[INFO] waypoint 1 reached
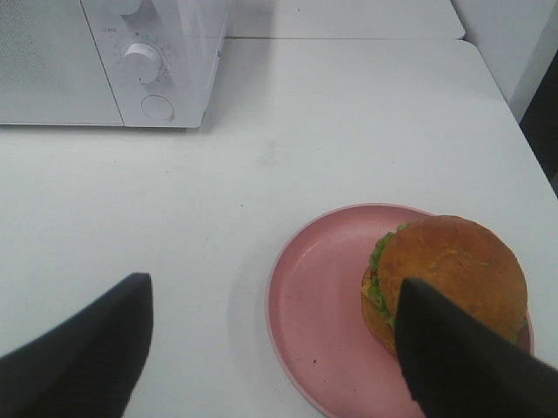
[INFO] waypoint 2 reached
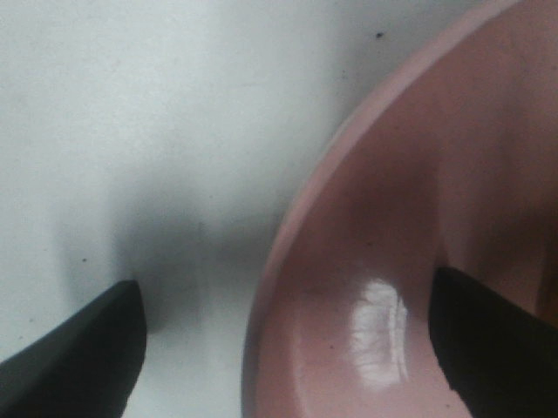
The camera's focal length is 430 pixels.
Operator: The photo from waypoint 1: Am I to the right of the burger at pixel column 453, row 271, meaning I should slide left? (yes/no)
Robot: No
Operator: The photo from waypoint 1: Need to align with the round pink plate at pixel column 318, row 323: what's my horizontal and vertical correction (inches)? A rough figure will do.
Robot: Just 1 inch right and 6 inches down.
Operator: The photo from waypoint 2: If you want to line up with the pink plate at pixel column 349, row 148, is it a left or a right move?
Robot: Right.
